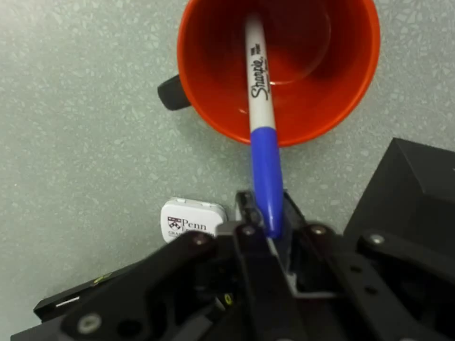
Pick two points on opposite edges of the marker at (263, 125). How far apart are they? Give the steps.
Actual span ≈ 1.2 cm
Endpoints: (250, 127), (275, 125)
Span in pixels = √((275 - 250)² + (127 - 125)²) = 25 px
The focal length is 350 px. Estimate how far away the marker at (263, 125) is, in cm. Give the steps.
Depth = focal length × actual span / span in pixels = 350 × 1.2 / 25 = 16.8 cm
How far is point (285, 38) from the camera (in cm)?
22.2
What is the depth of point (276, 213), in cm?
15.0
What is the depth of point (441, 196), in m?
0.181
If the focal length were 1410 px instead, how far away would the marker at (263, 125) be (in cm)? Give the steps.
Depth = focal length × actual span / span in pixels = 1410 × 1.2 / 25 = 67.7 cm
